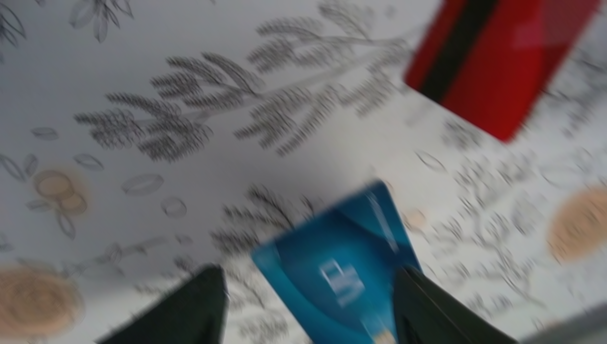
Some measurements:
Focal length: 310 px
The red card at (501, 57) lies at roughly 10.3 cm from the camera.
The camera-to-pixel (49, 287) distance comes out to 9.6 cm.
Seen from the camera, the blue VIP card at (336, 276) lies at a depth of 11.9 cm.
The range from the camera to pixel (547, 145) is 12.0 cm.
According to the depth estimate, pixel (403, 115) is 10.2 cm from the camera.
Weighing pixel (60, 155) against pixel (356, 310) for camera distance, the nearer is pixel (60, 155).
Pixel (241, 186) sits 9.8 cm from the camera.
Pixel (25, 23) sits 7.3 cm from the camera.
